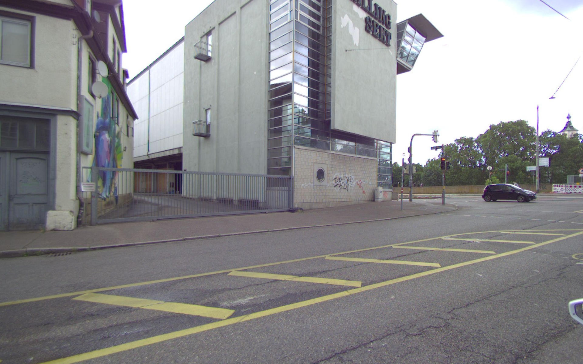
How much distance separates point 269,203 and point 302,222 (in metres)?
7.30

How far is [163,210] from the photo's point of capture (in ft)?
48.4

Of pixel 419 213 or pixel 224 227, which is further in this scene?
pixel 419 213

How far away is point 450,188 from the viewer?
4725 centimetres

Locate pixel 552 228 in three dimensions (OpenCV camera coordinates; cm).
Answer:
(811, 133, 937)

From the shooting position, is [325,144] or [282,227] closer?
[282,227]

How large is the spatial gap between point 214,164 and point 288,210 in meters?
9.74

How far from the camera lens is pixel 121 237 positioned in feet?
27.6

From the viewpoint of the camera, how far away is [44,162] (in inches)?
369

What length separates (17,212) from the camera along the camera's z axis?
913 cm

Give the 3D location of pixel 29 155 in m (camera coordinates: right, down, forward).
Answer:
(-8.15, -0.86, 9.22)

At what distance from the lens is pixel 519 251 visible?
6.50 metres

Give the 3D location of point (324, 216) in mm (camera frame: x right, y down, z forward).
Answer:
(1422, 1433, 13663)

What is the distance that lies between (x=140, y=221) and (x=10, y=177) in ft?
12.7

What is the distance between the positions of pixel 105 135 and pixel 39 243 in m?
8.84

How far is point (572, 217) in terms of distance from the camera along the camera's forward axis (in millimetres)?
11747

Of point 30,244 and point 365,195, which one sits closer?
point 30,244

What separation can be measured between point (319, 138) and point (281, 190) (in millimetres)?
4223

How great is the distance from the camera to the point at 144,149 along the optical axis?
3907 centimetres

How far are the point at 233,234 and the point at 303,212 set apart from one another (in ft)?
20.9

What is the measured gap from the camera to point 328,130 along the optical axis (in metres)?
20.0

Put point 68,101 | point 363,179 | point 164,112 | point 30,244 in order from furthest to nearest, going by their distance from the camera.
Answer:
point 164,112, point 363,179, point 68,101, point 30,244

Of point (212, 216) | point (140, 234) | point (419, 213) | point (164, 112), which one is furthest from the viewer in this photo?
point (164, 112)
